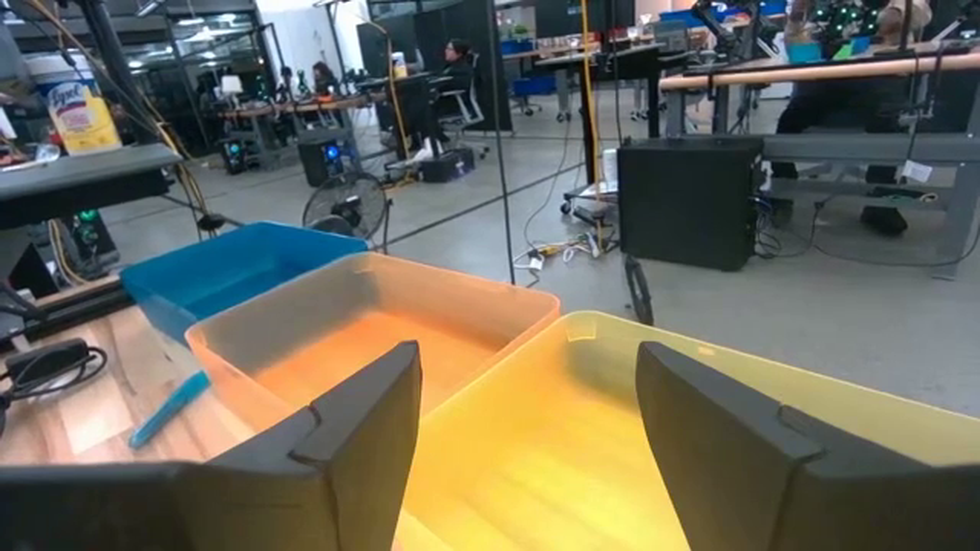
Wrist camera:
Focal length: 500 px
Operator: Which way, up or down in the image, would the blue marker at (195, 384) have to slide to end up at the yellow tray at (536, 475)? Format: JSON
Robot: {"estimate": "down"}
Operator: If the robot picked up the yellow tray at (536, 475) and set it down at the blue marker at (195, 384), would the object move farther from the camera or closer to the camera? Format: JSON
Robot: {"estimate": "farther"}
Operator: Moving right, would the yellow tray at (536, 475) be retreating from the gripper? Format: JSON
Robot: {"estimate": true}
